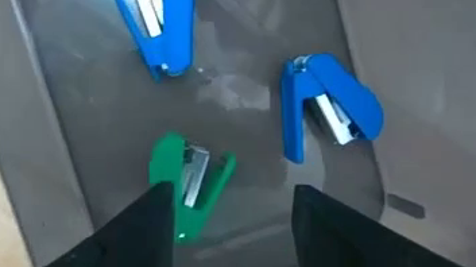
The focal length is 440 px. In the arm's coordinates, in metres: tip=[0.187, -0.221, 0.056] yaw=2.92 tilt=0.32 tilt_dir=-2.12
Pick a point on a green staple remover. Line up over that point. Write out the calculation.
Green staple remover: at (180, 158)
Where the gripper would land: (207, 169)
Gap right in the image ≈ -0.010 m
Gap up in the image ≈ 0.005 m
Image right, in the arm's axes = (cos(yaw), sin(yaw)) = (cos(2.92), sin(2.92)) = (-0.976, 0.220)
Image up, in the arm's axes = (-sin(yaw), cos(yaw)) = (-0.220, -0.976)
Move = gap right · image right + gap up · image up = -0.010 · (-0.976, 0.220) + 0.005 · (-0.220, -0.976) = (0.009, -0.007) m
Goal = tip + move = (0.187, -0.221) + (0.009, -0.007) = (0.196, -0.228) m
Distance to move = √(0.009² + (-0.007)²) = 0.011 m
Lined up to begin with (within 0.02 m)? 0.011 < 0.02, so yes
